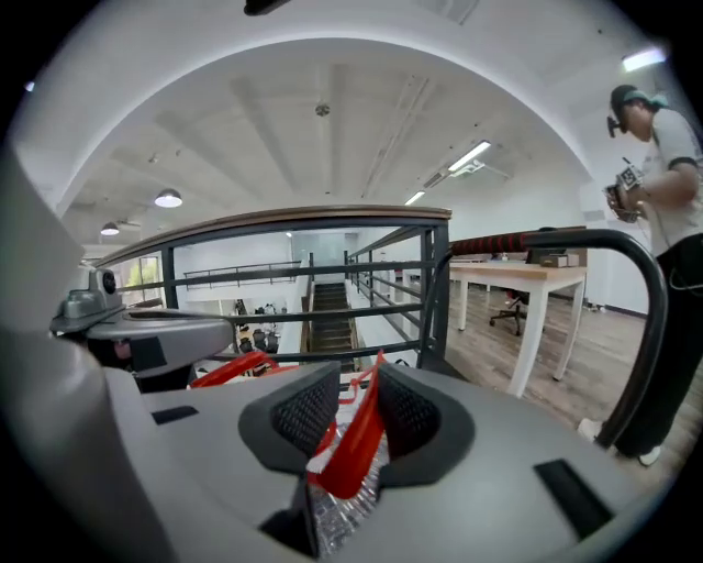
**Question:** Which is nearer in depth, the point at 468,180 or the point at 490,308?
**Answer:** The point at 490,308, I think.

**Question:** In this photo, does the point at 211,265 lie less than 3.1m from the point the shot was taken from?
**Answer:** No.

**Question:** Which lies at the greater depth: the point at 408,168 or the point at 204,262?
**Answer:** It would be the point at 204,262.

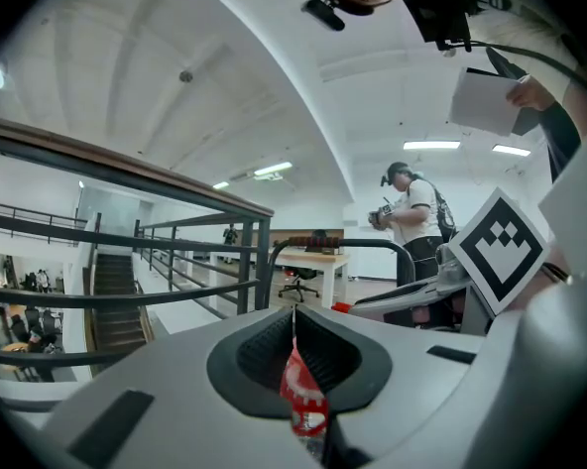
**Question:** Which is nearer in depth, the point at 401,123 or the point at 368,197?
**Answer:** The point at 401,123, I think.

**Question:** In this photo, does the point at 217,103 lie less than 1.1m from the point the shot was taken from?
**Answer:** No.

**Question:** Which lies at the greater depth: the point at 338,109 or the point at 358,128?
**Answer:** It would be the point at 358,128.

